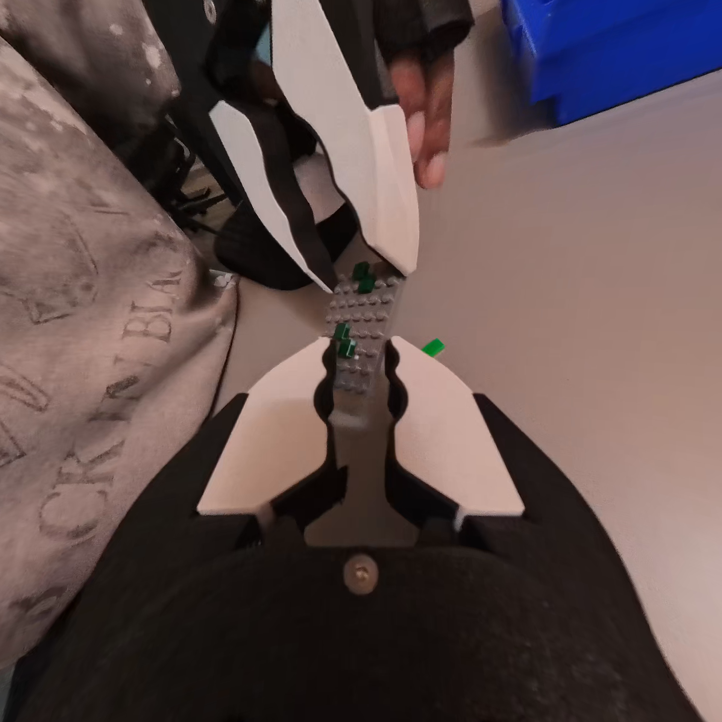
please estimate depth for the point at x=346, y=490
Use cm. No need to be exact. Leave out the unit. 17
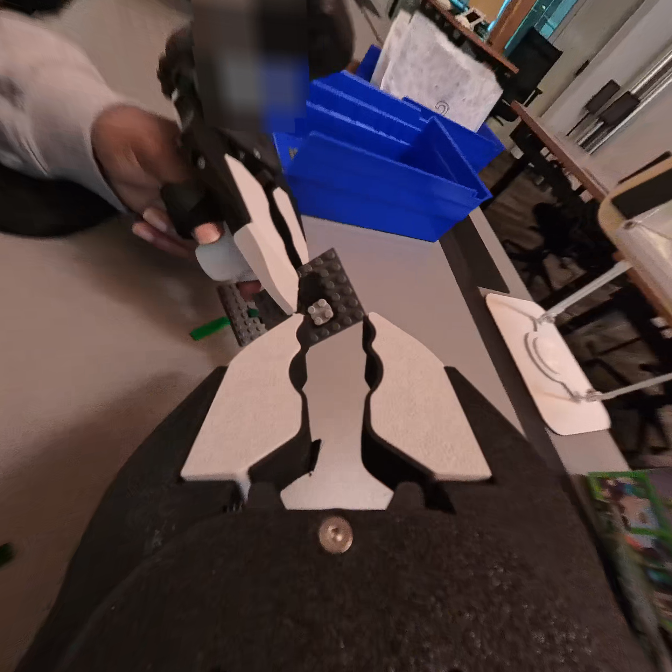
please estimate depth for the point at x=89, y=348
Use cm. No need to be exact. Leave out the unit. 19
